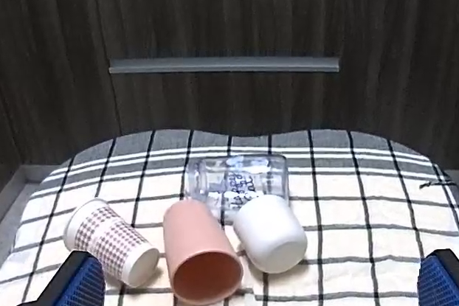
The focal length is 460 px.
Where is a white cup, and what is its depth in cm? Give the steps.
Pixel: (272, 237)
Edges: (251, 199), (288, 269)
Apparent size = sqrt((288 - 251)^2 + (269 - 199)^2) = 79 px
Physical size ≈ 8.4 cm
Depth = focal length * physical size / apparent size = 460 * 8.4 / 79 = 48.9 cm
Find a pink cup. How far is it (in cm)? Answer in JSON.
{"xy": [215, 277], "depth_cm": 45.3}
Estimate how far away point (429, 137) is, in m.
1.174
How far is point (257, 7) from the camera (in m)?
1.027
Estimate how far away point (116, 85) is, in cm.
115.7
